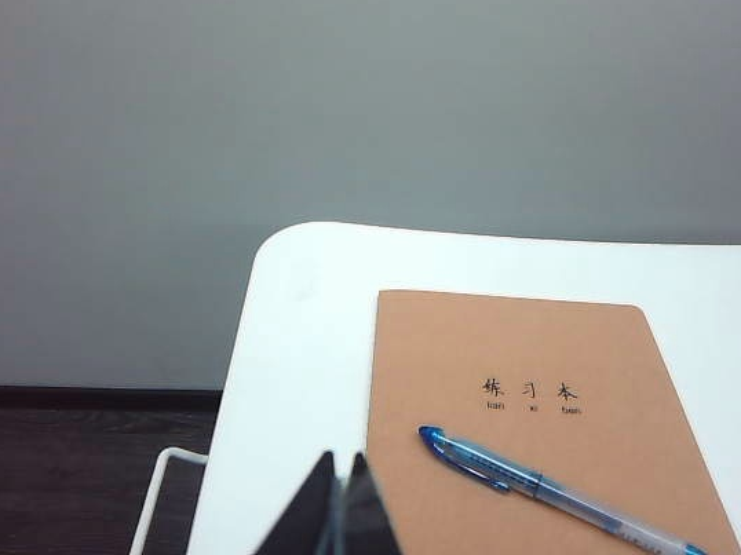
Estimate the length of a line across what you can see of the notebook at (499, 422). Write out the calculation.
Actual size ≈ 17.8 cm
Opposite edges: (369, 422), (687, 422)
Apparent size = 687 − 369 = 318 px
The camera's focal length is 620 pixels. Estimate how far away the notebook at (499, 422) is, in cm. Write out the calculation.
Distance from the camera = focal length × actual size ÷ apparent size = 620 × 17.8 ÷ 318 = 34.7 cm
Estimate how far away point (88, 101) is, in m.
0.763
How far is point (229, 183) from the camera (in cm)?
84.2
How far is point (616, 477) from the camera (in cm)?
31.9
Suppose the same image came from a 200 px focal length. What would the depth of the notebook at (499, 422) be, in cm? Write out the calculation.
Distance from the camera = focal length × actual size ÷ apparent size = 200 × 17.8 ÷ 318 = 11.2 cm
